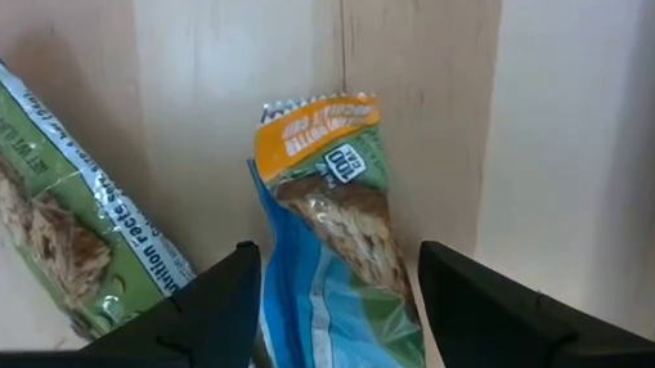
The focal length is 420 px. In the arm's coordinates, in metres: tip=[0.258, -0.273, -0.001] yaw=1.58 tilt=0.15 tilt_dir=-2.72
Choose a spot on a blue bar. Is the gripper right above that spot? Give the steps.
Blue bar: pixel (337, 260)
Where the gripper would land: (349, 264)
Offset right in the picture ≈ -0.003 m
Offset up in the picture ≈ 0.007 m
Picture right, in the arm's axes = (cos(yaw), sin(yaw)) = (cos(1.58), sin(1.58)) = (-0.009, 1.000)
Picture up, in the arm's axes = (-sin(yaw), cos(yaw)) = (-1.000, -0.009)
Move = offset right * picture right + offset up * picture up = -0.003 * (-0.009, 1.000) + 0.007 * (-1.000, -0.009) = (-0.007, -0.003) m
New position = tip + move = (0.258, -0.273) + (-0.007, -0.003) = (0.251, -0.276) m
Distance to move = sqrt((-0.007)^2 + (-0.003)^2) = 0.008 m
Lined up (within 0.02 m)? 0.008 < 0.02, so yes
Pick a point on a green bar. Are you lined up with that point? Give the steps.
Green bar: pixel (46, 227)
Where the gripper would land: (349, 264)
Offset right in the picture ≈ -0.072 m
Offset up in the picture ≈ 0.013 m
Picture right, in the arm's axes = (cos(yaw), sin(yaw)) = (cos(1.58), sin(1.58)) = (-0.009, 1.000)
Picture up, in the arm's axes = (-sin(yaw), cos(yaw)) = (-1.000, -0.009)
Move = offset right * picture right + offset up * picture up = -0.072 * (-0.009, 1.000) + 0.013 * (-1.000, -0.009) = (-0.012, -0.072) m
New position = tip + move = (0.258, -0.273) + (-0.012, -0.072) = (0.246, -0.345) m
Distance to move = sqrt((-0.012)^2 + (-0.072)^2) = 0.073 m
Lined up (within 0.02 m)? 0.073 >= 0.02, so no
